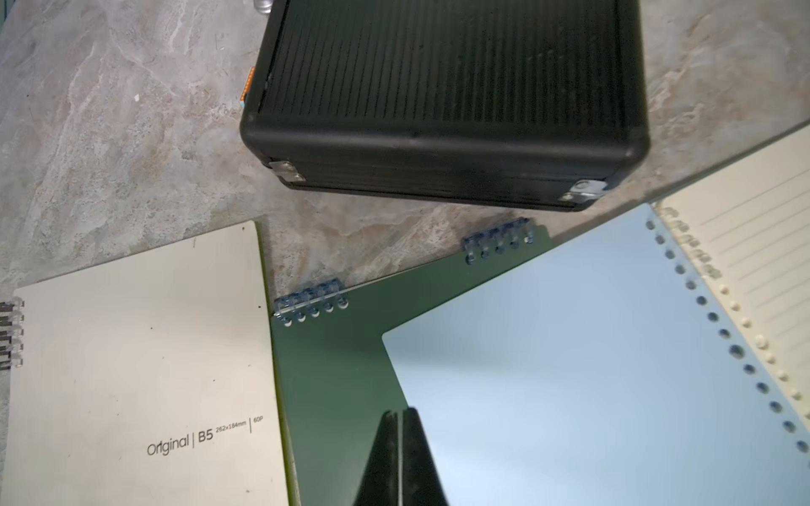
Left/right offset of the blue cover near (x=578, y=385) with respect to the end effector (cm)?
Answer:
10.1 cm to the right
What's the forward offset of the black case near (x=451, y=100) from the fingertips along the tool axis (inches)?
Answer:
3.9 in
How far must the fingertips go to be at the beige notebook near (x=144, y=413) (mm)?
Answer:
193 mm
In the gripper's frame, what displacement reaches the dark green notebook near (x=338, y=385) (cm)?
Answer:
3.8 cm to the left, 5.8 cm down and 6.1 cm forward
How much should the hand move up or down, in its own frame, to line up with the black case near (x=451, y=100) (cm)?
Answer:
8.9 cm up
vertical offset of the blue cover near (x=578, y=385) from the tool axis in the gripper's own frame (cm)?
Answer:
4.6 cm down
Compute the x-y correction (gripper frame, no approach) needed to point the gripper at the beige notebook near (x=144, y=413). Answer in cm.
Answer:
16.5 cm to the left and 8.0 cm down
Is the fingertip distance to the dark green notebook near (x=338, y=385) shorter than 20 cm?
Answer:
Yes
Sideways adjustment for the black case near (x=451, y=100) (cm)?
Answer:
2.6 cm to the right
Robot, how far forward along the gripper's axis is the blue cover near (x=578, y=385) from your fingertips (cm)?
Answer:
5.1 cm
